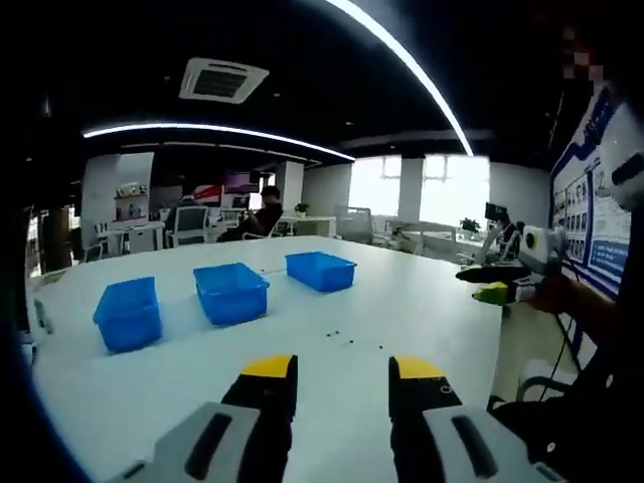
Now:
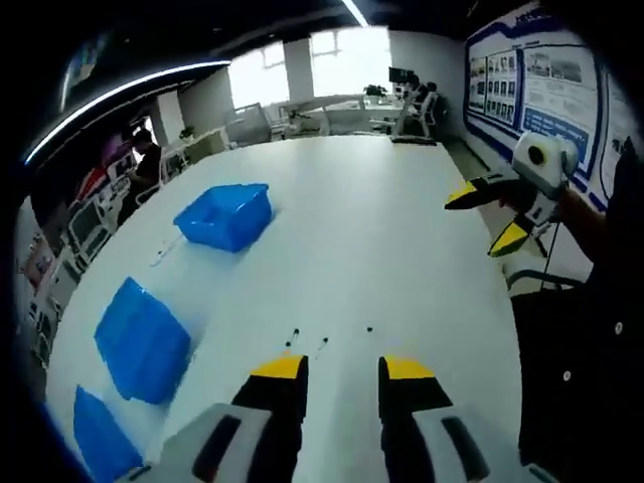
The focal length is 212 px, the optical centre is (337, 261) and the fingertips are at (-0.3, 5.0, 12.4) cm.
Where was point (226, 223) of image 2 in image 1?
[322, 272]
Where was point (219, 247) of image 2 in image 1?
[310, 284]
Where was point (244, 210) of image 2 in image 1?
[336, 269]
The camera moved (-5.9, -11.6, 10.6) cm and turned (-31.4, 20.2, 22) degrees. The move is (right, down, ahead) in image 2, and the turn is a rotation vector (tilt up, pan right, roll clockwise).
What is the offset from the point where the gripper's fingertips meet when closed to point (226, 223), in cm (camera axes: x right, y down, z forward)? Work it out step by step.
In image 1: (322, 272)
Lens distortion: noticeable, but triangulation still works here
Corrected for the turn = (322, 272) rotated by (31.4, -20.2, -22) degrees = (215, 167)
Disparity in y = 167 - 223 = -56 px
Pixels from centre = 167 - 261 = -94 px
Depth = (focal length × move down - pixels from centre × move ahead) / disparity = (212 × (-11.6) - (-94) × 10.6) / (-56) = (-2459.2 - (-996.4)) / (-56) = -1462.8 / (-56) = 26.1 cm
Right of the camera ≈ -15.2 cm
Down from the camera ≈ -5.2 cm
From the fingertips = (right, down, depth) - fingertips = (-15.2, -5.2, 26.1) - (-0.3, 5.0, 12.4) = (-14.9, -10.2, 13.7) cm
Between the fingers? no
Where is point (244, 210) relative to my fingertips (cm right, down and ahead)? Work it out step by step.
In image 1: (336, 269)
Lens distortion: too large to triangulate
Depth ≈ 28.6 cm
Right of the camera ≈ -13.8 cm
Down from the camera ≈ -7.5 cm
From the fingertips = (right, down, depth) - fingertips = (-13.8, -7.5, 28.6) - (-0.3, 5.0, 12.4) = (-13.5, -12.5, 16.2) cm
Between the fingers? no
